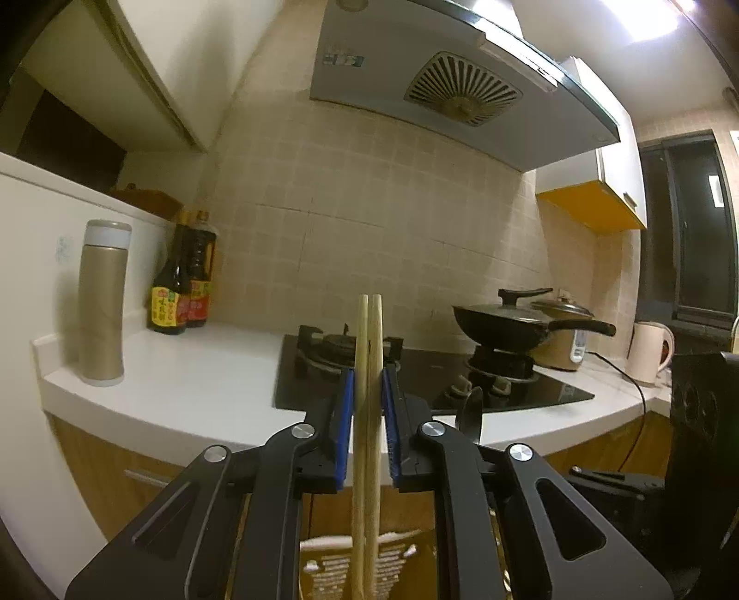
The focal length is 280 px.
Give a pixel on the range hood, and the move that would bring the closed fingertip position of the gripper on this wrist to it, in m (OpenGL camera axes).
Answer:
[462, 87], offset (0.265, 0.660, -0.475)

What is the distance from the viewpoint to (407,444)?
7.4 centimetres

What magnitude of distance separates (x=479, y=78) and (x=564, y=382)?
0.884 m

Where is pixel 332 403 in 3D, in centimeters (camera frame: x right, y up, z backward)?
(-1.3, -3.4, -9.5)

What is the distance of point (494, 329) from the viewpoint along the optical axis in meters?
0.634

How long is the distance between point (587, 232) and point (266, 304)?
60.61 inches

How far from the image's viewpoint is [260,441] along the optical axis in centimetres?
25.3

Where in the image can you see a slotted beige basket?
(396, 544)

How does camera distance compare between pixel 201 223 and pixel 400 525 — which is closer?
pixel 400 525

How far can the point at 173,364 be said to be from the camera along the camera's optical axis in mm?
374

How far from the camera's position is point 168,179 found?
64.8 centimetres

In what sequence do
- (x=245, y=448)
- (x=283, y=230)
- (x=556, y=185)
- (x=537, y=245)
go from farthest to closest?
(x=537, y=245), (x=556, y=185), (x=283, y=230), (x=245, y=448)

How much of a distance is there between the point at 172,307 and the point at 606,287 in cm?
173.6

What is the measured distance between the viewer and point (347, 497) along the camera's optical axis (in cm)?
28.1

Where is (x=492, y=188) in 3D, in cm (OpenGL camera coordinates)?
(46.9, 45.0, -95.4)

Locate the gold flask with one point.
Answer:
[104,300]

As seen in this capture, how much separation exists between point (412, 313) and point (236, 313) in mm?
552

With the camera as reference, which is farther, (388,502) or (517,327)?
(517,327)

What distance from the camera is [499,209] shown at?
971 millimetres

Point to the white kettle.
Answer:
(649,350)

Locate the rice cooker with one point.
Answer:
(560,336)

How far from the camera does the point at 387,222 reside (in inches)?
34.13
